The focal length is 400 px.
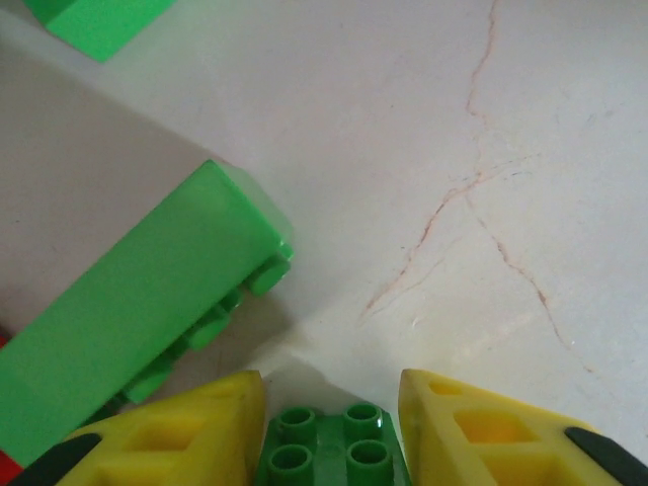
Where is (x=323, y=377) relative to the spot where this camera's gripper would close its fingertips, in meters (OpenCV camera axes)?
(-0.002, 0.000, 0.009)

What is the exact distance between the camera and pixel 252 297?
0.329 feet

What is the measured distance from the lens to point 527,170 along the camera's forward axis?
0.319 ft

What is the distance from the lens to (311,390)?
10.3cm

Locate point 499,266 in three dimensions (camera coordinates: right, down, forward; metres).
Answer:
(0.044, 0.006, 0.099)

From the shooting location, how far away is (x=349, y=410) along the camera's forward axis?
0.321 ft

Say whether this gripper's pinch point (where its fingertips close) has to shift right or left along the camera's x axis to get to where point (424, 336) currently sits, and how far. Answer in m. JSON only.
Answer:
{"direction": "right", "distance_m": 0.024}

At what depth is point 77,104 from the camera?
0.10 m

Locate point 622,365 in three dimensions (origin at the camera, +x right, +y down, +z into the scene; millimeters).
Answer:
(77, 32, 102)

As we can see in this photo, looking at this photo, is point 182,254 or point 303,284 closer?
point 182,254

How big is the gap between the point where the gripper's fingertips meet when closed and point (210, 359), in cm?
3.2

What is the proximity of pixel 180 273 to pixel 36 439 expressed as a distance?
0.133 ft

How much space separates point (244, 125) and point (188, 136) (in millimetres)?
14

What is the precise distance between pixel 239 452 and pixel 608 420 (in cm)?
9.6

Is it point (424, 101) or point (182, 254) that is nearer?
point (182, 254)

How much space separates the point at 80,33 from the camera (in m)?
0.08

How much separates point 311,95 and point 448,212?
44mm

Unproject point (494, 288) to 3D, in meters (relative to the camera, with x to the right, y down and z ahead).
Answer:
(0.043, 0.012, 0.100)

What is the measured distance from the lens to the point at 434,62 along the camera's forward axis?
0.10 meters

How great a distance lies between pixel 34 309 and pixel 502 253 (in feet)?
0.39

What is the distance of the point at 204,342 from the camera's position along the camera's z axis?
0.244 ft

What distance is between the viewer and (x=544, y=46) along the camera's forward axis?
94 mm

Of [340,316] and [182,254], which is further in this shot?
[340,316]

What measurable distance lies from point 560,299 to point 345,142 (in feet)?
0.22
